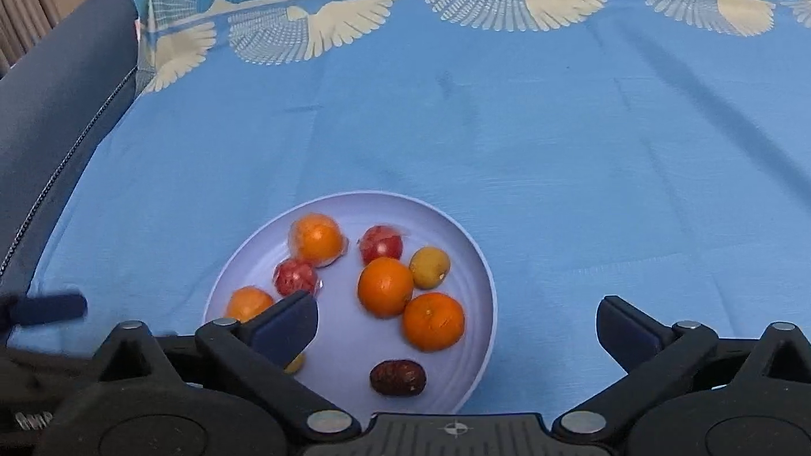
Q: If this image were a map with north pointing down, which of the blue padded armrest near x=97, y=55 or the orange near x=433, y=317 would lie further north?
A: the orange
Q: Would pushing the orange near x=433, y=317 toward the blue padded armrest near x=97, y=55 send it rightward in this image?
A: no
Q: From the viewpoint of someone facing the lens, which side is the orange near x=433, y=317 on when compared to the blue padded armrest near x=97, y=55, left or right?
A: left
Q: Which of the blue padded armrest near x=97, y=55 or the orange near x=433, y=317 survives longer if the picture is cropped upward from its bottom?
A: the blue padded armrest
